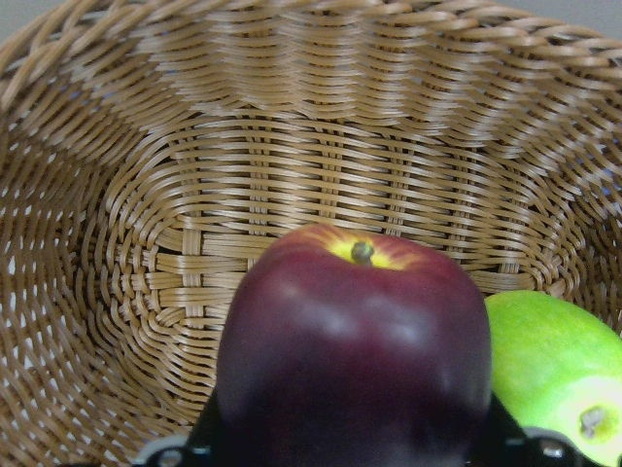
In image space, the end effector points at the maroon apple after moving up.
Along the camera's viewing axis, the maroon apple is 11.5 cm out.
